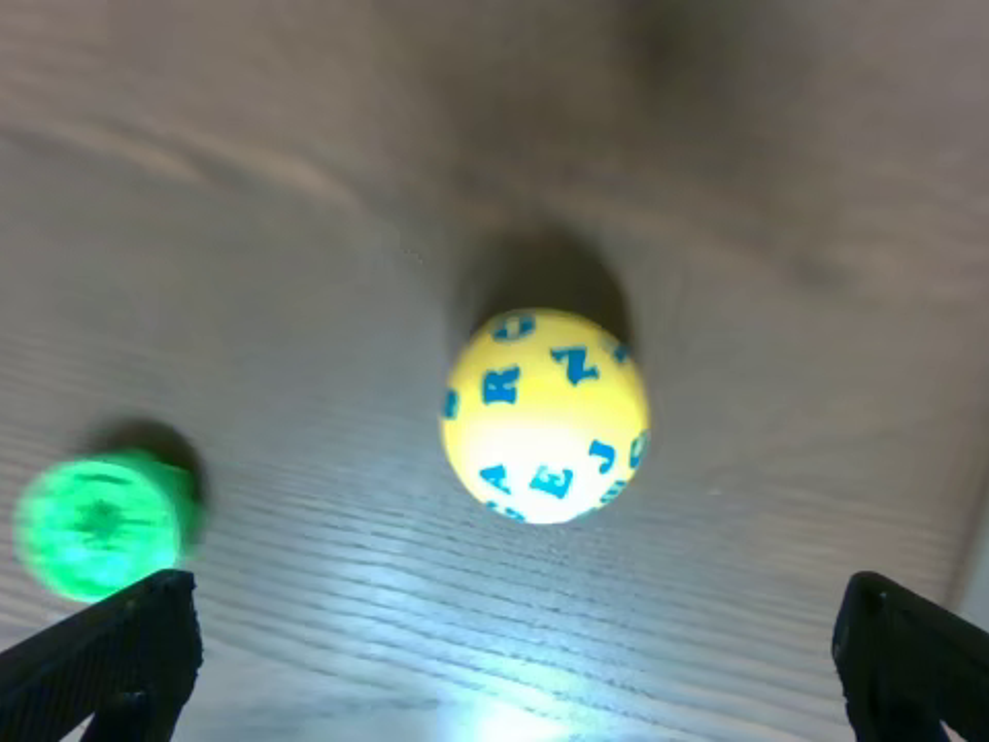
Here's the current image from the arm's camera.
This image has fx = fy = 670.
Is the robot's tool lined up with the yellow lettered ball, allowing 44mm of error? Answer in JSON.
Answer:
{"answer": true}
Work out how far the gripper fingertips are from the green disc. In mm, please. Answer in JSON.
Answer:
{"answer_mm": 190}
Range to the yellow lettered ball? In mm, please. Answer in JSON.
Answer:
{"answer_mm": 186}
